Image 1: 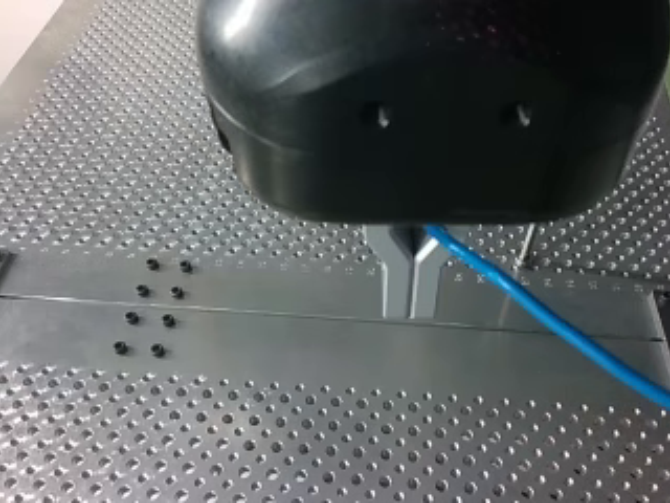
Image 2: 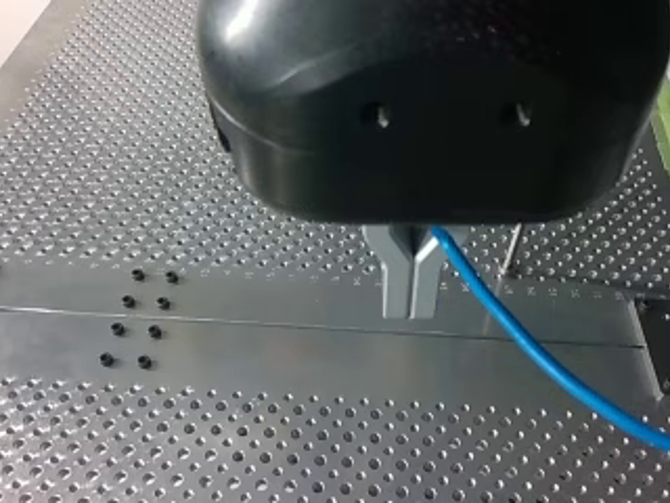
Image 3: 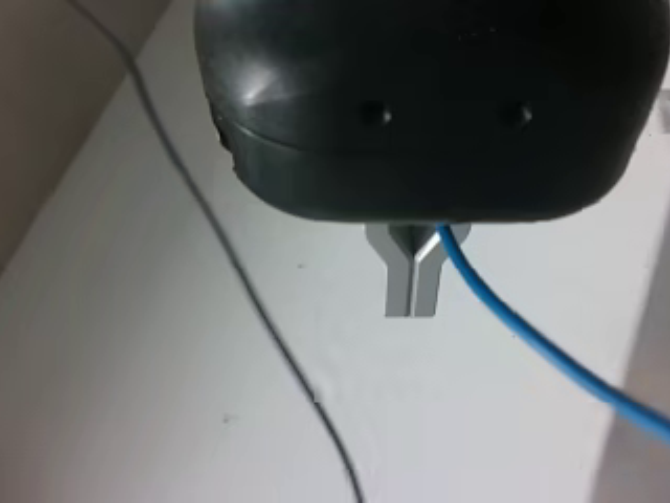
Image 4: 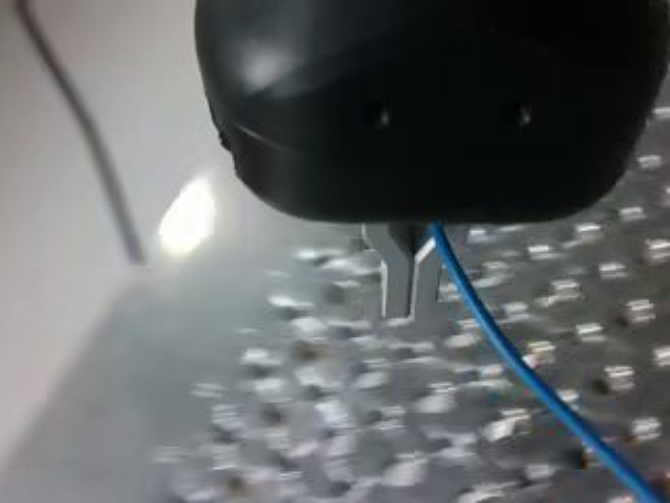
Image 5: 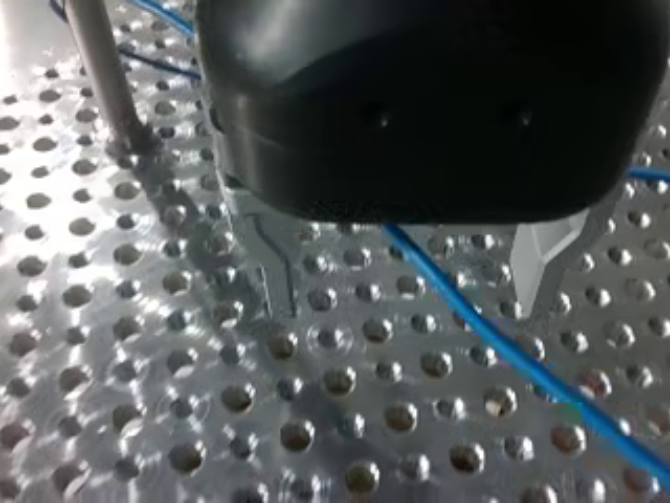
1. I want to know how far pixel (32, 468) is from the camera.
16.4 cm.
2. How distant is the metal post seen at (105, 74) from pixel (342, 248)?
9.4 cm.
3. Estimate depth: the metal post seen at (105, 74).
21.1 cm.
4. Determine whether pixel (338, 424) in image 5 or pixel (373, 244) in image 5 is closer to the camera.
Pixel (338, 424) in image 5.
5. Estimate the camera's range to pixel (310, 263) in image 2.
59.6 cm.
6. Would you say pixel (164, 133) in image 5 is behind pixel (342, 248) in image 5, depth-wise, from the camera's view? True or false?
True.
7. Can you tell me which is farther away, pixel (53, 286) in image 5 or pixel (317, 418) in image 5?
Pixel (53, 286) in image 5.
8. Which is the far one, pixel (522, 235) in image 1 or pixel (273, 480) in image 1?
Pixel (522, 235) in image 1.
